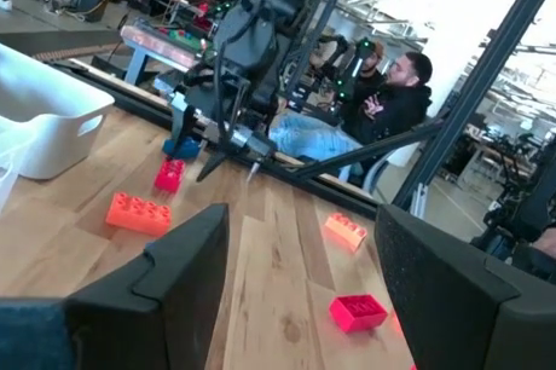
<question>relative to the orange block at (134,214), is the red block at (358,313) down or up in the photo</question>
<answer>down</answer>
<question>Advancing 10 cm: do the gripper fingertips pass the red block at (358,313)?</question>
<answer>no</answer>
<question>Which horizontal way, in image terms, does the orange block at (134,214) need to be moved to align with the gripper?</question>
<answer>right</answer>
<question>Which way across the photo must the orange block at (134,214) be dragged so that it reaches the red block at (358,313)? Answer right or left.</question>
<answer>right</answer>
